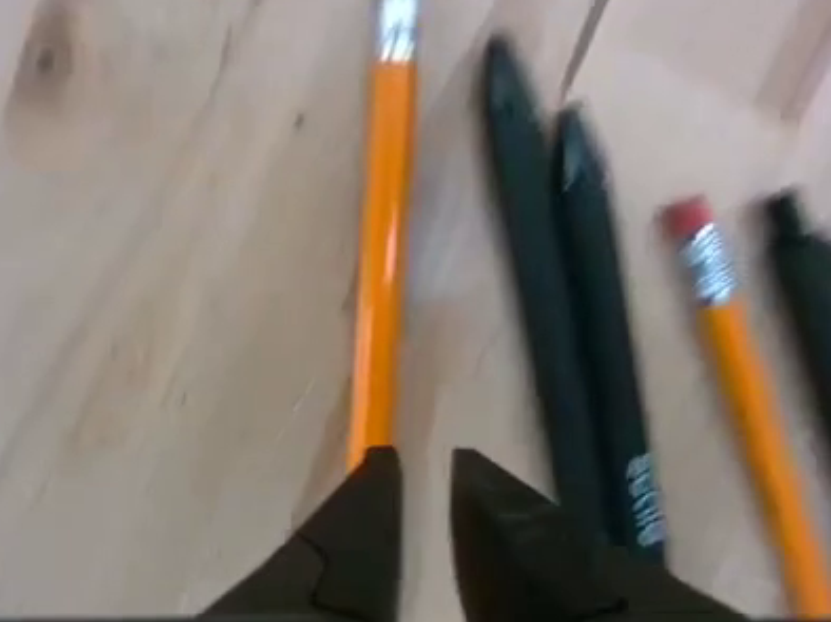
- gripper centering move for the orange pencil at (x=688, y=218): Right 4.8 centimeters, then up 3.8 centimeters
- the orange pencil at (x=688, y=218) forward distance from tips along the gripper's pointing direction: 2.7 centimeters
